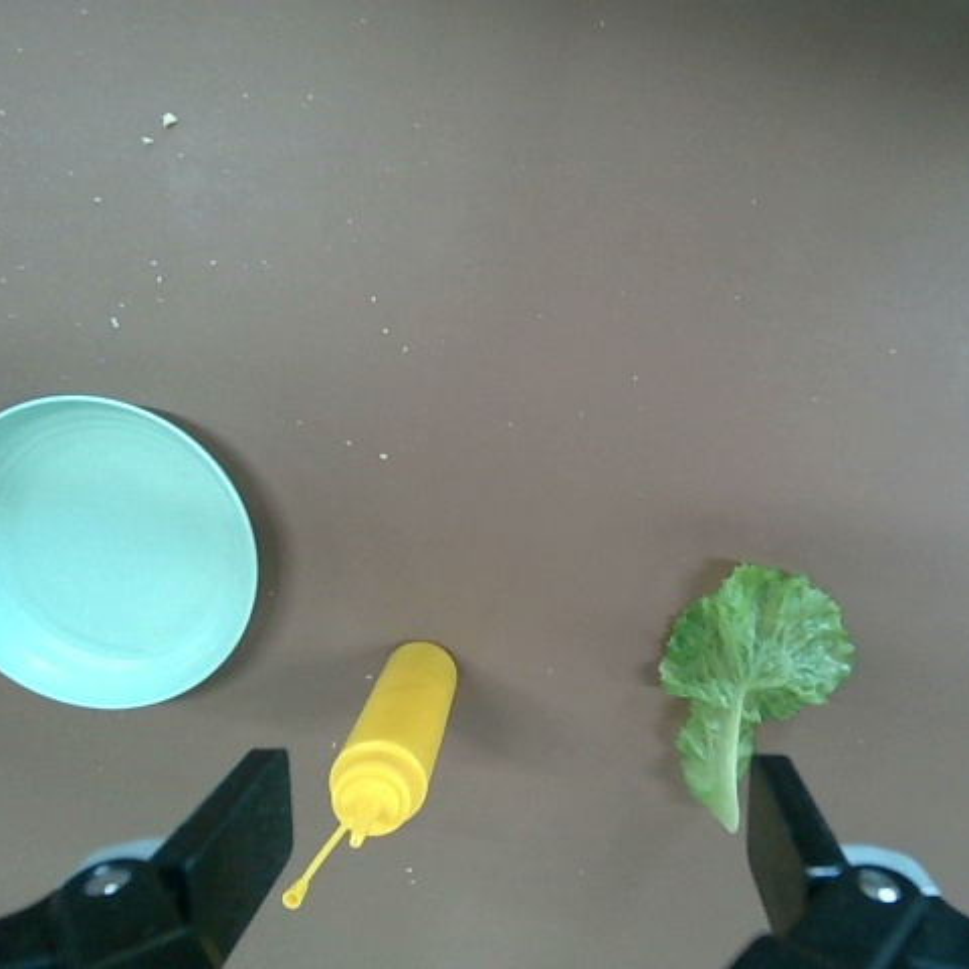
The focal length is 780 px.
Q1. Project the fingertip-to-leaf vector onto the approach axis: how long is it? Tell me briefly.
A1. 32.7 cm along the approach axis.

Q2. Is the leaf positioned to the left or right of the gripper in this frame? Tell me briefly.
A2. My answer: right.

